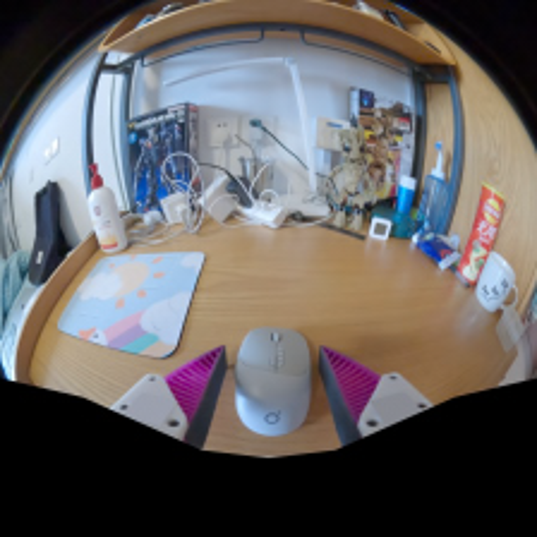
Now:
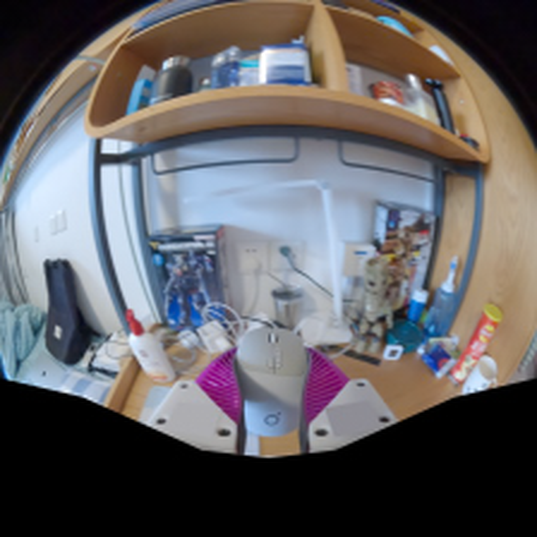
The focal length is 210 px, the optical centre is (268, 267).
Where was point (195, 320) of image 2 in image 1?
[161, 195]
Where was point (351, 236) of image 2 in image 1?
[325, 114]
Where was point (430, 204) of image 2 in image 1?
[410, 104]
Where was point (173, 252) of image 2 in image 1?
[147, 128]
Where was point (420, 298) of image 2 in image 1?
[409, 184]
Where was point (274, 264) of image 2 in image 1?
[245, 137]
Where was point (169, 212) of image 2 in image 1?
[150, 103]
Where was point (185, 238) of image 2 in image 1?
[159, 112]
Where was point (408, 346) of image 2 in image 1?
[399, 230]
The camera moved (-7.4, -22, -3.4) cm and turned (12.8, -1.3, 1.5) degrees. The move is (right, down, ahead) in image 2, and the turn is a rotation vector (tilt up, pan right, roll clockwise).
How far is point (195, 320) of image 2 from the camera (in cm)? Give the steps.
Same point in image 1: (161, 195)
Lens distortion: too large to triangulate
Estimated depth ≈ 55.9 cm
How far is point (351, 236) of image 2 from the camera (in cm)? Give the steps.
Same point in image 1: (325, 114)
Lens distortion: too large to triangulate
Estimated depth ≈ 54.6 cm
